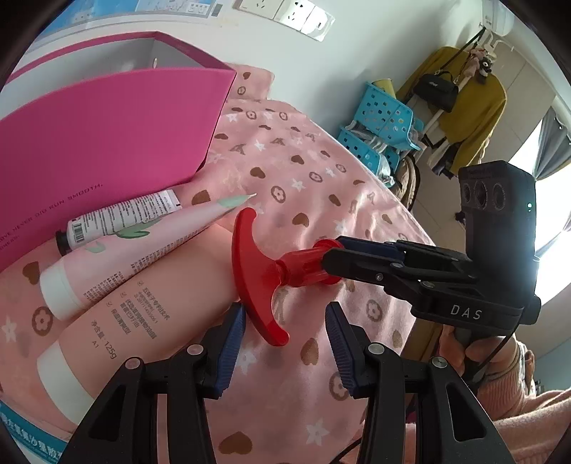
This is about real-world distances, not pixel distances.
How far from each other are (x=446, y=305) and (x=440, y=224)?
1.831 metres

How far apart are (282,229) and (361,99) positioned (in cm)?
79.9

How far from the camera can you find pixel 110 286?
89mm

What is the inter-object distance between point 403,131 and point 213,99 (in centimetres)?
72.8

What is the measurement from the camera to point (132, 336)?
0.078m

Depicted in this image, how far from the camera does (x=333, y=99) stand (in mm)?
589

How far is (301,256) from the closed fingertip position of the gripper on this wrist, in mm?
35

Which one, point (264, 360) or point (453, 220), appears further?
point (453, 220)

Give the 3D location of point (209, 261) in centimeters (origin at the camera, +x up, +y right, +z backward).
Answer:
(-0.7, -4.7, -13.0)

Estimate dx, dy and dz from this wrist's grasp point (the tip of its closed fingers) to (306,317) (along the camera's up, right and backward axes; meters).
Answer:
(-0.014, 0.015, -0.022)

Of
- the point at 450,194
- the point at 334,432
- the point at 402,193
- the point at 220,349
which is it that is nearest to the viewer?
the point at 220,349

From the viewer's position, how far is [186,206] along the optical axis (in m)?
0.162

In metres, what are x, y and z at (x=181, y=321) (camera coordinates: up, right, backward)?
(-0.036, -0.053, -0.098)

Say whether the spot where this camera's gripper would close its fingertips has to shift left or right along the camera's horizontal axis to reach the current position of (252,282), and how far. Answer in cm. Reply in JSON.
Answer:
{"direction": "left", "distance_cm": 1.9}

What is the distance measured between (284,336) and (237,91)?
45.0cm

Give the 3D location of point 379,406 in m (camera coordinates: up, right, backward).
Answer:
(-0.045, 0.027, -0.048)

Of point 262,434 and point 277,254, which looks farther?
point 277,254

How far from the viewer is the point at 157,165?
13.5 centimetres

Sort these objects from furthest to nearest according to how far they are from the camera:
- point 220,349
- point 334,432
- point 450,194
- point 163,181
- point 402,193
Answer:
point 450,194 → point 402,193 → point 163,181 → point 334,432 → point 220,349

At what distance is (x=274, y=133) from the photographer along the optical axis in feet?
0.950

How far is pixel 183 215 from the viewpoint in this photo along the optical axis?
116 millimetres

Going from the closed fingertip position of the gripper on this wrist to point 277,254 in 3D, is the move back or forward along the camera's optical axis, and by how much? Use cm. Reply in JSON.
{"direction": "forward", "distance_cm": 4.1}

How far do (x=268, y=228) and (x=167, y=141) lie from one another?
109 mm

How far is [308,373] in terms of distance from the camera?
12.9 cm

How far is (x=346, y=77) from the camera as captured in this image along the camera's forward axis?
51.9cm

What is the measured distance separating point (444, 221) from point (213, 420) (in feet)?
6.274
